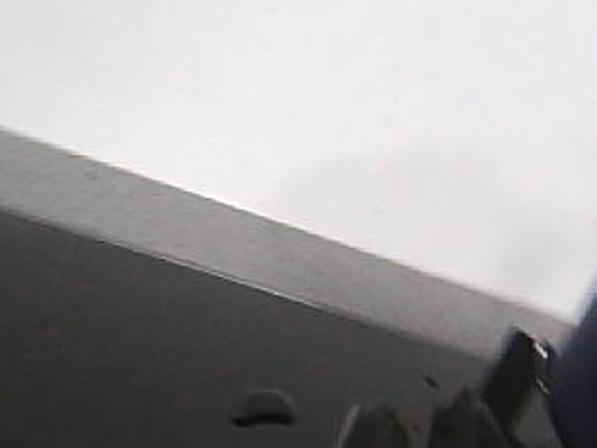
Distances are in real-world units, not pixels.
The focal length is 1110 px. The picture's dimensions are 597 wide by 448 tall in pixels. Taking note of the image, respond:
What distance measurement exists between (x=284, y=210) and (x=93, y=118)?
11.2 cm

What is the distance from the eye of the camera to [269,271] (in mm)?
554

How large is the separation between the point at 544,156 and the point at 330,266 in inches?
5.43

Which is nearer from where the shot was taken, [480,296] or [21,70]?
[21,70]

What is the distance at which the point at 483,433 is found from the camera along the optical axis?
0.10 m

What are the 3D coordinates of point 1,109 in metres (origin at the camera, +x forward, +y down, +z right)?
(0.575, -0.058, -0.147)

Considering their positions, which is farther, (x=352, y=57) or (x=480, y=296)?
(x=480, y=296)

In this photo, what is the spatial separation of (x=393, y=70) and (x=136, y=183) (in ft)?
0.48

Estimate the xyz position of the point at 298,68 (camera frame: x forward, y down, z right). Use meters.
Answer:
(0.580, -0.081, 0.000)

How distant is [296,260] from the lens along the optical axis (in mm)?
579

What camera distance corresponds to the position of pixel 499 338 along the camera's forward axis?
58.9cm

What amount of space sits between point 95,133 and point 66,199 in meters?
0.06

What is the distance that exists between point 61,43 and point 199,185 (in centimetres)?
10.2

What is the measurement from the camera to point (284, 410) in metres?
0.45

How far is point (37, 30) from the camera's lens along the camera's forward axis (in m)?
0.56

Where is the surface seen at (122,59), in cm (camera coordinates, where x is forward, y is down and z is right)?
(57.0, -8.3, -8.8)

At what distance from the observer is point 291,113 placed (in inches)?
23.23

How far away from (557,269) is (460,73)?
0.14m

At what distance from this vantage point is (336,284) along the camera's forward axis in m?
0.57

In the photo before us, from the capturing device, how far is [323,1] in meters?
0.57
